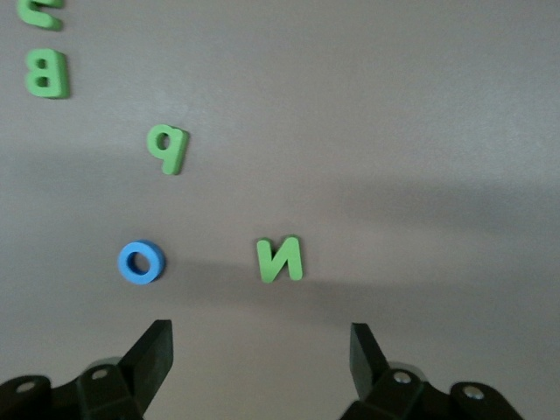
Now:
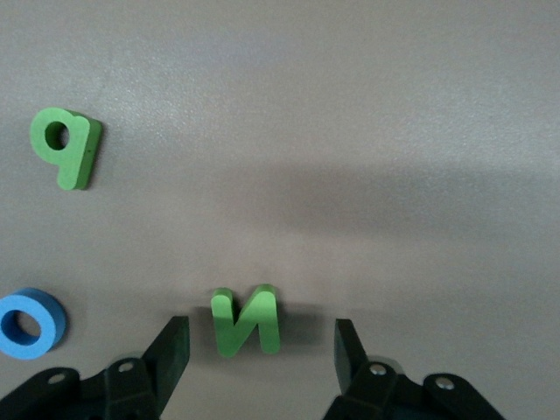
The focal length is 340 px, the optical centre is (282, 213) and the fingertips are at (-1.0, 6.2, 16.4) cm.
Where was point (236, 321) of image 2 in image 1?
[273, 258]
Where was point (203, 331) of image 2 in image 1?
[252, 265]
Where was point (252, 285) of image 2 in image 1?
[283, 235]
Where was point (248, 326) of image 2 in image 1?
[281, 261]
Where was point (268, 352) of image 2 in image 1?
[294, 278]
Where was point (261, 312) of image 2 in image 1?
[289, 252]
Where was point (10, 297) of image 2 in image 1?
[133, 243]
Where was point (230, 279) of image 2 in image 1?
[269, 232]
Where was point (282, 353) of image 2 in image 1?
[304, 280]
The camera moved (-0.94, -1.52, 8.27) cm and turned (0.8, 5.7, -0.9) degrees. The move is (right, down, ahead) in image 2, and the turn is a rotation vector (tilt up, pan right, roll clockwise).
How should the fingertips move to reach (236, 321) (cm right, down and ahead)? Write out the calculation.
In image 1: (273, 258)
Lens distortion: small
Without the rotation = (273, 258) rotated by (-0.8, -5.7, 0.9) degrees = (238, 263)
Shift in y = 263 - 321 = -58 px
Pixels from centre = 263 - 213 = 50 px
Depth = (focal length × move down - pixels from centre × move ahead) / shift = (340 × (-1.52) - 50 × 8.27) / (-58) = (-516.8 - 413.5) / (-58) = -930.3 / (-58) = 16.0 cm
Right of the camera = (x - centre x) × depth / focal length = (236 - 282) × 16.0 / 340 = -2.2 cm
Down from the camera = (y - centre y) × depth / focal length = (321 - 213) × 16.0 / 340 = 5.1 cm
Offset = (right, down, depth) - fingertips = (-2.2, 5.1, 16.0) - (-1.0, 6.2, 16.4) = (-1.2, -1.1, -0.4) cm
Between the fingers? maybe
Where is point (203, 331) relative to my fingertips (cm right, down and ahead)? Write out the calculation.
In image 1: (252, 265)
Lens distortion: small
Without the rotation = (252, 265) rotated by (-0.8, -5.7, 0.9) degrees = (217, 270)
Shift in y = 270 - 331 = -61 px
Pixels from centre = 270 - 213 = 57 px
Depth = (focal length × move down - pixels from centre × move ahead) / shift = (340 × (-1.52) - 57 × 8.27) / (-61) = (-516.8 - 471.39) / (-61) = -988.19 / (-61) = 16.2 cm
Right of the camera = (x - centre x) × depth / focal length = (203 - 282) × 16.2 / 340 = -3.8 cm
Down from the camera = (y - centre y) × depth / focal length = (331 - 213) × 16.2 / 340 = 5.6 cm
Offset = (right, down, depth) - fingertips = (-3.8, 5.6, 16.2) - (-1.0, 6.2, 16.4) = (-2.8, -0.6, -0.2) cm
Between the fingers? maybe
